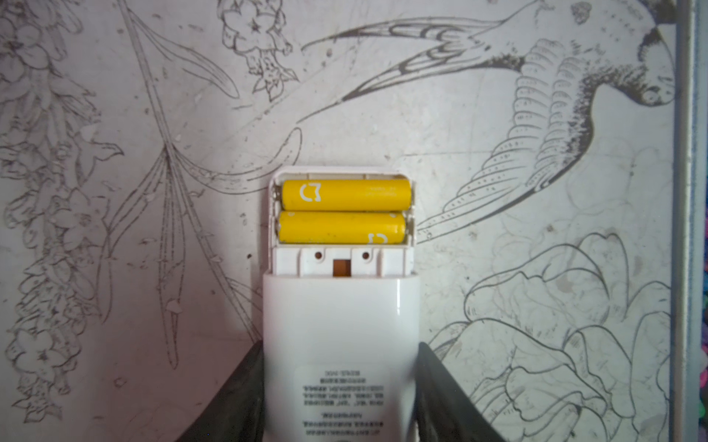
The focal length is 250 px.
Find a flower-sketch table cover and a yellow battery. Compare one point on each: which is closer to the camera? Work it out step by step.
Flower-sketch table cover: at (512, 100), depth ~ 10.2 cm
Yellow battery: at (328, 195), depth ~ 8.1 cm
Compare the depths: 8.1 < 10.2
Answer: yellow battery
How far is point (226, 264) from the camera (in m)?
0.10
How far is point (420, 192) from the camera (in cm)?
10.2
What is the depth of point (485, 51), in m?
0.10
